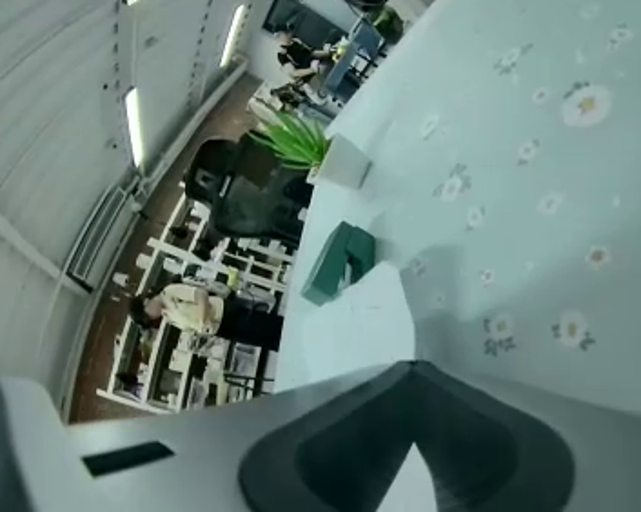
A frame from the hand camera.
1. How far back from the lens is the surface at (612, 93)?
roughly 5.5 cm
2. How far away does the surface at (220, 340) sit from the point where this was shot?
roughly 371.5 cm
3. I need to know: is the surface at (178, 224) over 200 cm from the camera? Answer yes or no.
yes
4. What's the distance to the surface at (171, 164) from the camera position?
roughly 470.7 cm
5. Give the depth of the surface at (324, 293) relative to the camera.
roughly 17.8 cm
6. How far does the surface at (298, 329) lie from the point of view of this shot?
roughly 33.0 cm
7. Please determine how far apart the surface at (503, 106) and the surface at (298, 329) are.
roughly 30.1 cm
